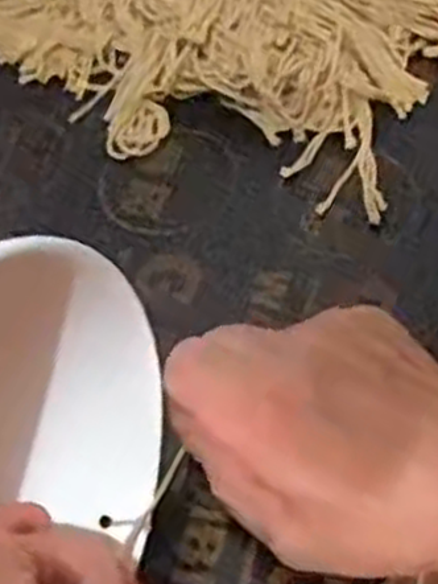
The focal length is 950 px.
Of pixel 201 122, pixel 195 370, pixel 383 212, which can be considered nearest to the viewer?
pixel 195 370

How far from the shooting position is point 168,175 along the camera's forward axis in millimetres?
436

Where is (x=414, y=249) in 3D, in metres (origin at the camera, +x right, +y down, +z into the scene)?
(0.082, -0.018, 0.393)

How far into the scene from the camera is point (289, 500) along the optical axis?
0.295 meters

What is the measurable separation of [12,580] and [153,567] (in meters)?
0.078

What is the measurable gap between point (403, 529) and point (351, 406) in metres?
0.038

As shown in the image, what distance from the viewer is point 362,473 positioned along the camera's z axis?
0.284 metres

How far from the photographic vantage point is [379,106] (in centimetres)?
43.2

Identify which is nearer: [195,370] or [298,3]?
[195,370]

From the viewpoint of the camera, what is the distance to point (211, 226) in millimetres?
418

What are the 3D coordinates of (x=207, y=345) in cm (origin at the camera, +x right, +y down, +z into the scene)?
(-0.3, 1.8, 32.2)

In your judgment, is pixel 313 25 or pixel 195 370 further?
pixel 313 25

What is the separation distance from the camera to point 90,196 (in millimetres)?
433

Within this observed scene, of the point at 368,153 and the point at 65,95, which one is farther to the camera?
the point at 65,95

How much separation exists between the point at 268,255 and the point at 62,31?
6.67 inches

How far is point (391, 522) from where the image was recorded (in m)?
0.283

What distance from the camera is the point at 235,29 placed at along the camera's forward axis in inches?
16.72

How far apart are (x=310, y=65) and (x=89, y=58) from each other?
11.8 cm

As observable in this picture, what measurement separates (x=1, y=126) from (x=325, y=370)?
240 mm

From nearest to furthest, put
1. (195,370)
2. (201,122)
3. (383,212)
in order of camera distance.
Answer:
(195,370), (383,212), (201,122)

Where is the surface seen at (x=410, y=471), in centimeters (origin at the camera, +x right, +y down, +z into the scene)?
(5.7, 5.3, 28.3)

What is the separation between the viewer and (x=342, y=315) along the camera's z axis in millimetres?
321

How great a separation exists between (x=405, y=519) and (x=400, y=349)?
5.9cm
